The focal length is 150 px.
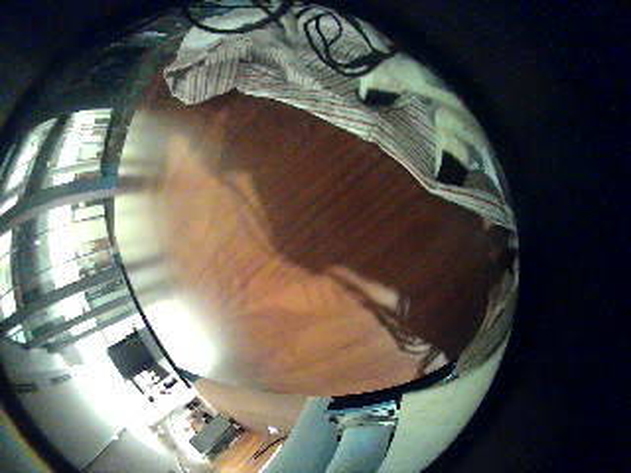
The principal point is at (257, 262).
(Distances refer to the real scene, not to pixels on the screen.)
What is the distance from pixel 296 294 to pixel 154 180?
216 millimetres

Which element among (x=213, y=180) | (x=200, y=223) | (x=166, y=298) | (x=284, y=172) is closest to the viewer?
(x=284, y=172)

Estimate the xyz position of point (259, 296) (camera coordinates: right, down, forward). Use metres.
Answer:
(0.002, 0.026, 0.108)

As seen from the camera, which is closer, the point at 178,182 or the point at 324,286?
the point at 324,286

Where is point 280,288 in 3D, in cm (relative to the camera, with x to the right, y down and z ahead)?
(1.6, 1.7, 9.6)

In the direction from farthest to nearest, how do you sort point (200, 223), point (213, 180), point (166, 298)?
point (166, 298)
point (200, 223)
point (213, 180)

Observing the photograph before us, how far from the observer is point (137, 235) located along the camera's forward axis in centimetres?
24.8

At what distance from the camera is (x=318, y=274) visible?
79 millimetres

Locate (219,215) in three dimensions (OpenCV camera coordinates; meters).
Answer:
(-0.028, -0.035, 0.108)

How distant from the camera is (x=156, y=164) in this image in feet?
0.47

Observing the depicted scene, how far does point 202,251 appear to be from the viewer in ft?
0.43

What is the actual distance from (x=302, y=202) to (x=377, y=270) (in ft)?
0.17

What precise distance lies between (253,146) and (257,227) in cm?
5.2

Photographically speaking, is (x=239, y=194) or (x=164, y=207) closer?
(x=239, y=194)

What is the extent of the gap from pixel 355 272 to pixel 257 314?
7.8cm

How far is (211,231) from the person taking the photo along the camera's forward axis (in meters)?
0.12

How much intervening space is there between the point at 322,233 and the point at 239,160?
7.1 cm

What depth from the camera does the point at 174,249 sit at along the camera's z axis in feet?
0.53

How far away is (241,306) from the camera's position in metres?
0.12

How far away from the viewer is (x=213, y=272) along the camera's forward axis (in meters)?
0.13

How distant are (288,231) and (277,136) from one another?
5.7 cm

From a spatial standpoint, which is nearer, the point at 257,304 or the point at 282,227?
the point at 282,227

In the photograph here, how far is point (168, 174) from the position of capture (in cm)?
13.3
